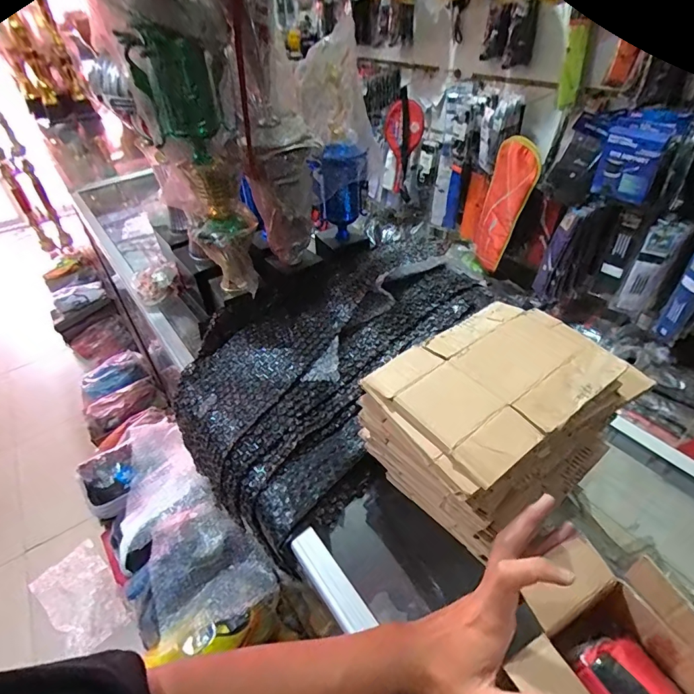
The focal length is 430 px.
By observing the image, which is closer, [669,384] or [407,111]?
[669,384]

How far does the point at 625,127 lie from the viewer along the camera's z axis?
142.1 centimetres

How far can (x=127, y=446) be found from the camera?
126.5 cm

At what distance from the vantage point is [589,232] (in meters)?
1.711

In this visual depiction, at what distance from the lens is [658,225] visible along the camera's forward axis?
151.4 cm

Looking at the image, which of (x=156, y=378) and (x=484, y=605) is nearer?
(x=484, y=605)

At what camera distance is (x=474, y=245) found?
2.174 meters

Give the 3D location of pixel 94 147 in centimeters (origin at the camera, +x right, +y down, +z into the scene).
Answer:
(-124.6, -98.8, 212.2)

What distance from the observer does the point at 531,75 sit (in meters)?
1.839

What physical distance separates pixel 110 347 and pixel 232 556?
173.8 cm

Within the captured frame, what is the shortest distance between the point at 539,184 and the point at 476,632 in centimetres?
177.6

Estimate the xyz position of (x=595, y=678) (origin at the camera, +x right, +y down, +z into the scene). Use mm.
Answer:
(185, 247, 319)

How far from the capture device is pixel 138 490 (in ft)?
3.781

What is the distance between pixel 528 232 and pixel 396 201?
2.792 feet

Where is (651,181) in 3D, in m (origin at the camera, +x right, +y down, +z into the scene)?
(1.046, -0.569, 1.476)

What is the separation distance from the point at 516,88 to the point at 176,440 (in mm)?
1937

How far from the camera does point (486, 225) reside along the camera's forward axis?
6.707 feet

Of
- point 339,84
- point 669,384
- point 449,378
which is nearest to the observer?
point 449,378

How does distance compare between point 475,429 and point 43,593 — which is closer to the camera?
point 475,429

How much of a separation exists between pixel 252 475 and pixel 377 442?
17.3 cm

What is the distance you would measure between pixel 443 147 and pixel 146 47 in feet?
6.258

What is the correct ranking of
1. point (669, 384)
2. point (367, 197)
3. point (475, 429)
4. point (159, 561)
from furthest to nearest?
point (367, 197)
point (669, 384)
point (159, 561)
point (475, 429)

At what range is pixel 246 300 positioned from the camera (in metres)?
0.679
